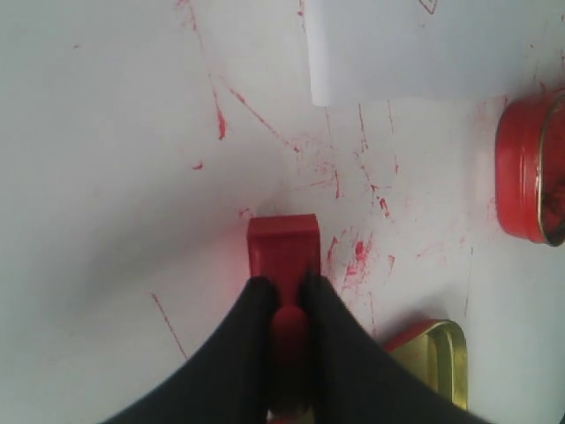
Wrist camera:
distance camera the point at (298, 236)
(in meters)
0.115 m
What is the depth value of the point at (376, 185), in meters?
0.177 m
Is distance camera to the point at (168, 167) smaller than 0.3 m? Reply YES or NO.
YES
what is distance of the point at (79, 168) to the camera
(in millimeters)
109 mm
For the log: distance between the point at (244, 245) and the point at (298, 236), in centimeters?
3.2 cm
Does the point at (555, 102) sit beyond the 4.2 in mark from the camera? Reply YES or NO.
YES
